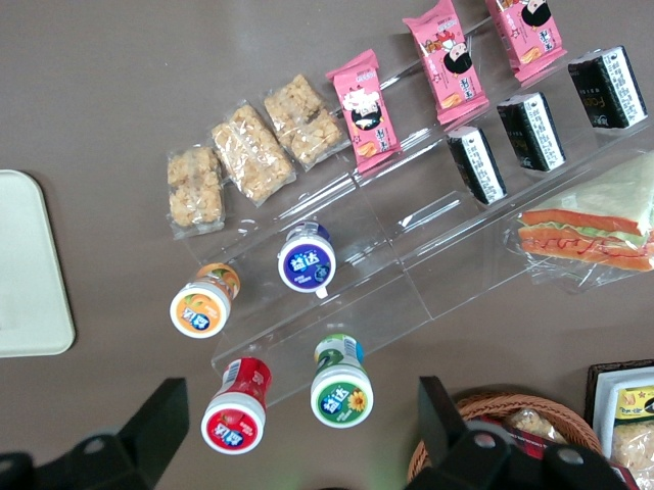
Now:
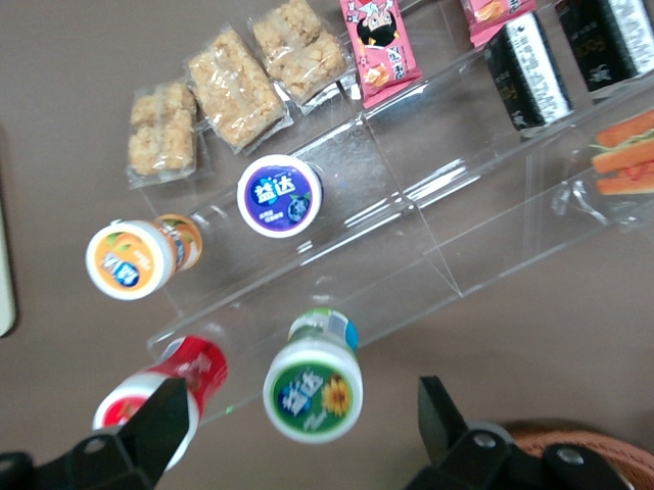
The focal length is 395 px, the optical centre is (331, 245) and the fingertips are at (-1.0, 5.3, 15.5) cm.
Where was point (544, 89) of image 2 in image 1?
[487, 181]
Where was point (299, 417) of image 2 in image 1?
[334, 413]
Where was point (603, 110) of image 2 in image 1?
[526, 196]
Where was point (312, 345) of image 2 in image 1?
[339, 370]
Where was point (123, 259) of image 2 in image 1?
[197, 312]
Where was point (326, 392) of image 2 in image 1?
[351, 399]
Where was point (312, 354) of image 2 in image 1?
[341, 376]
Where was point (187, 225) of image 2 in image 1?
[229, 272]
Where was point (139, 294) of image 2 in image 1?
[209, 334]
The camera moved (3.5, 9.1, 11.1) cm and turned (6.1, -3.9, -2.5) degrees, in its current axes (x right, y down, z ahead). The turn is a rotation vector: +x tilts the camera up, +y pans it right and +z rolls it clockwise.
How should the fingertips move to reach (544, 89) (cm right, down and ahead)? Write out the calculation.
Same point in image 1: (487, 181)
Lens distortion: small
Corrected for the turn = (487, 181) rotated by (-6.1, 3.9, 2.5) degrees = (519, 230)
Parallax in y = 230 - 89 = 141 px
Pixels from centre = 230 - 245 = -15 px
Depth = (focal length * move down - pixels from centre * move ahead) / parallax = (395 * 9.1 - (-15) * 11.1) / 141 = (3594.5 - (-166.5)) / 141 = 3761 / 141 = 26.7 cm
Right of the camera ~ 14.5 cm
Down from the camera ~ -10.7 cm
Offset = (right, down, depth) - fingertips = (14.5, -10.7, 26.7) - (-1.0, 5.3, 15.5) = (15.5, -16.0, 11.2) cm
Between the fingers? no
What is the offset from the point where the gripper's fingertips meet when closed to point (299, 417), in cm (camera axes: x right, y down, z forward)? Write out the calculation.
Same point in image 1: (334, 413)
Lens distortion: small
Corrected for the turn = (334, 413) rotated by (-6.1, 3.9, 2.5) degrees = (353, 466)
Parallax in x = 353 - 299 = 54 px
Pixels from centre = 353 - 331 = 22 px
Depth = (focal length * move right - pixels from centre * move ahead) / parallax = (395 * 3.5 - 22 * 11.1) / 54 = (1382.5 - 244.2) / 54 = 1138.3 / 54 = 21.1 cm
Right of the camera = (x - centre x) * depth / focal length = (299 - 331) * 21.1 / 395 = -1.7 cm
Down from the camera = (y - centre y) * depth / focal length = (417 - 245) * 21.1 / 395 = 9.2 cm
Offset = (right, down, depth) - fingertips = (-1.7, 9.2, 21.1) - (-1.0, 5.3, 15.5) = (-0.7, 3.9, 5.6) cm
Between the fingers? no
